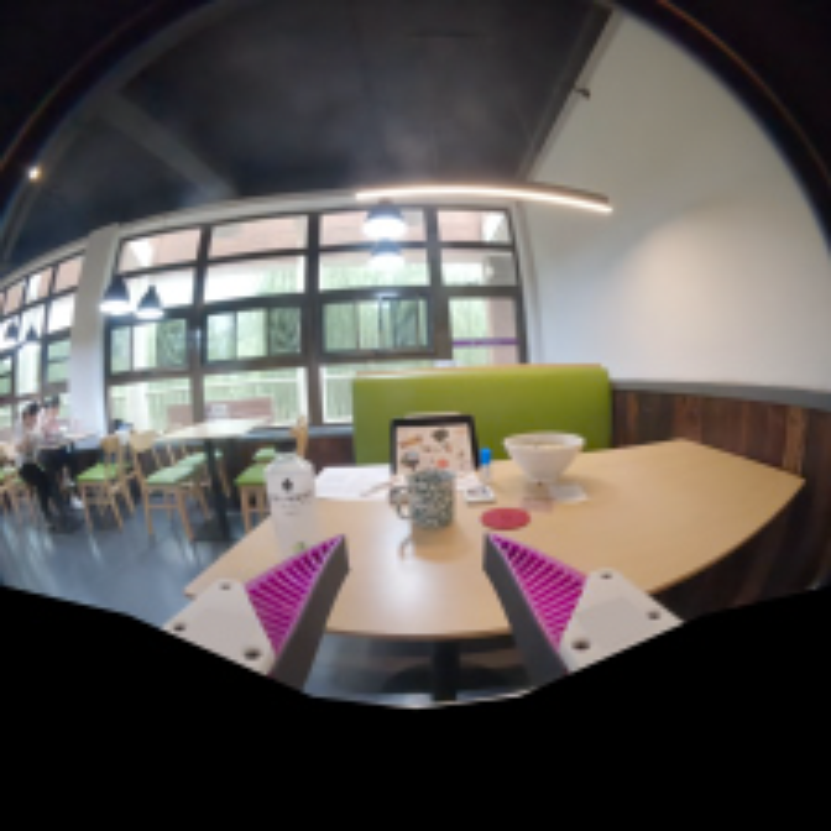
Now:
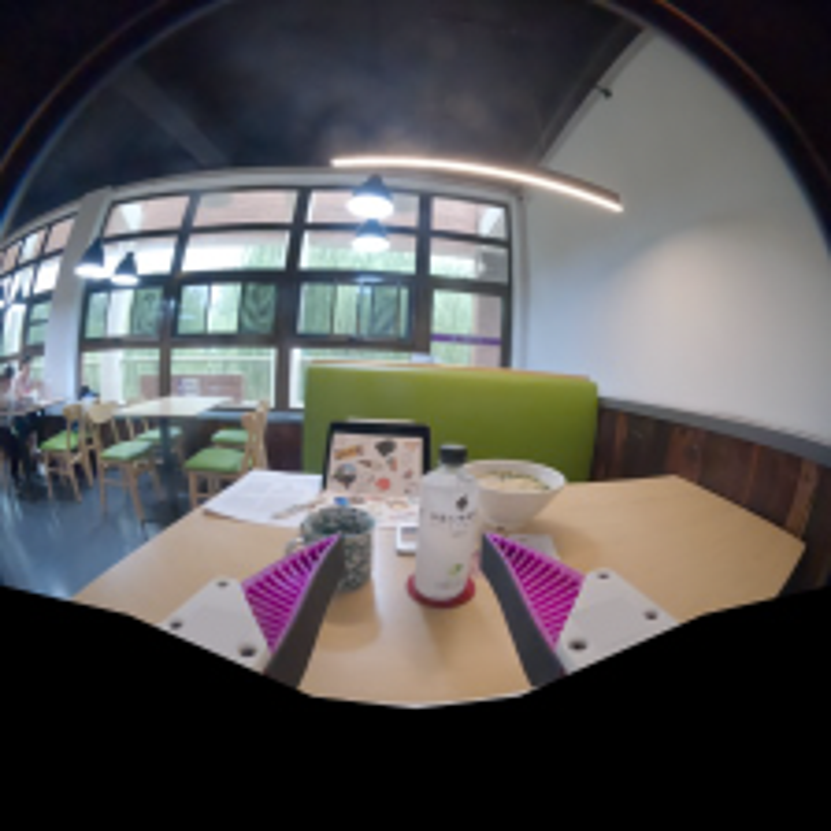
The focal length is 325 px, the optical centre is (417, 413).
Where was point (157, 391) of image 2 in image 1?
[192, 418]
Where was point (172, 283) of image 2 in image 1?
[196, 314]
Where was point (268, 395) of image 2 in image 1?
[300, 413]
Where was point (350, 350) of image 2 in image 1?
[376, 364]
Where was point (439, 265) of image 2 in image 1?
[450, 274]
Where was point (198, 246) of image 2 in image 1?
[216, 276]
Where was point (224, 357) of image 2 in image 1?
[254, 381]
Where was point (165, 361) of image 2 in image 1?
[197, 389]
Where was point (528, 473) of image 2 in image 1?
[556, 440]
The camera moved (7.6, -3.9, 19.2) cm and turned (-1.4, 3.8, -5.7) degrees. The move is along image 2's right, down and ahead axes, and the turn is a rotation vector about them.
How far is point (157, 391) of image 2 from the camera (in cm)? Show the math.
In image 1: (192, 418)
Lens distortion: too large to triangulate
Estimated depth ≈ 260.2 cm
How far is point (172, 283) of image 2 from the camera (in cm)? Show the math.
In image 1: (196, 314)
Lens distortion: too large to triangulate
Estimated depth ≈ 245.7 cm
